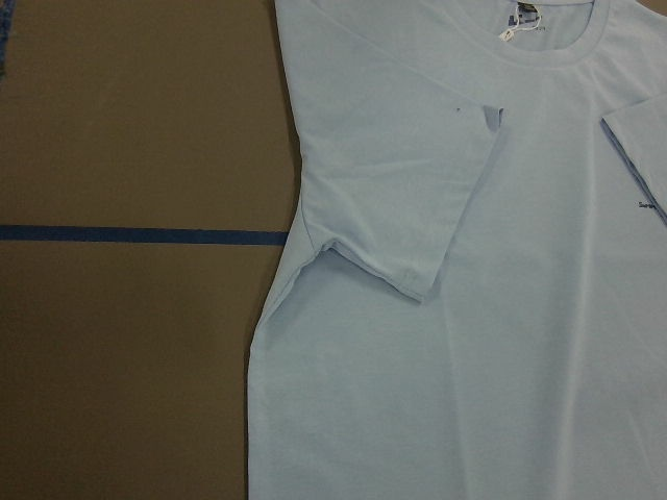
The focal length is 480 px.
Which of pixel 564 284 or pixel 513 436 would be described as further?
pixel 564 284

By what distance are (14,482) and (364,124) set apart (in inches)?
12.79

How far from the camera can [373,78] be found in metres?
0.396

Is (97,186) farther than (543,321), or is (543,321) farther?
(543,321)

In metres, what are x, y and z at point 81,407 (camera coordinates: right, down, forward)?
(-0.147, 0.091, 0.283)

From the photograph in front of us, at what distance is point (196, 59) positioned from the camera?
368 millimetres

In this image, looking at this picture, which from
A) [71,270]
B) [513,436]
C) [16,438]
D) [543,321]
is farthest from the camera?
[543,321]

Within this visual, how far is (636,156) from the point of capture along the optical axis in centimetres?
42.9

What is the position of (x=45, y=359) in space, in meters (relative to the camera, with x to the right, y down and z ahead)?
(-0.171, 0.063, 0.286)

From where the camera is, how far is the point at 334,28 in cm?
40.3

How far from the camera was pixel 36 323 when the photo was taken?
291 mm

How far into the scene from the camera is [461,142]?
0.395 meters

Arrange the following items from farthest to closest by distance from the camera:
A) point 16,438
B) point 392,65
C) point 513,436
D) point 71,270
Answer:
1. point 392,65
2. point 513,436
3. point 71,270
4. point 16,438

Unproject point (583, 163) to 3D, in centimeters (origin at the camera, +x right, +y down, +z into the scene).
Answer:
(21.4, -7.7, 41.6)

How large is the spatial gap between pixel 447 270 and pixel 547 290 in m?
0.081

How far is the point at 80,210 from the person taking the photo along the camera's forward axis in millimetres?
317

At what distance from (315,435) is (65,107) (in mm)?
279

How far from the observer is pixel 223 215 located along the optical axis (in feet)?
1.101

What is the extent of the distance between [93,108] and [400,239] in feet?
0.774

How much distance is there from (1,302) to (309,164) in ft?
0.710

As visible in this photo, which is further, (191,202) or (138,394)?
(191,202)

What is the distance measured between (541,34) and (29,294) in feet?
1.543

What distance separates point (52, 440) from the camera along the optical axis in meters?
0.275
